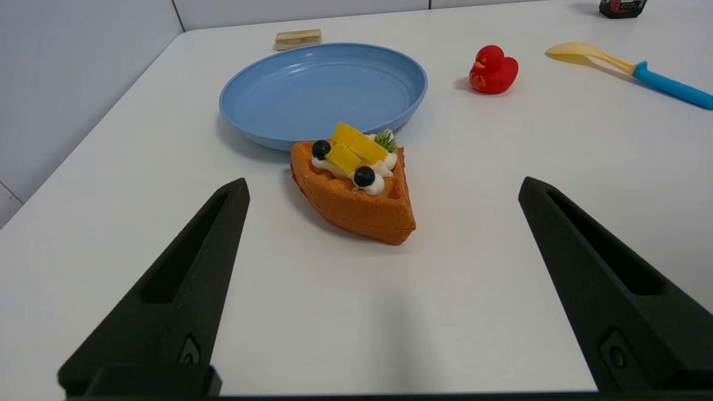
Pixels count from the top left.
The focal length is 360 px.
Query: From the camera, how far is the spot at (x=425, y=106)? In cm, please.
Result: The spot at (x=425, y=106) sits about 35.8 cm away.
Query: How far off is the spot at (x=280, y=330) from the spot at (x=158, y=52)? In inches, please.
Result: The distance is about 19.8 in.
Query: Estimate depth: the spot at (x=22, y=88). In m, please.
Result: Close to 0.307 m.
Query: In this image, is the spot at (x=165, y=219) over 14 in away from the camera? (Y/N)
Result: N
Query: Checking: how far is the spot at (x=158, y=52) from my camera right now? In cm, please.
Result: Maybe 51.7 cm.
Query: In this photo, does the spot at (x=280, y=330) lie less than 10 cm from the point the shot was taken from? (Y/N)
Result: N
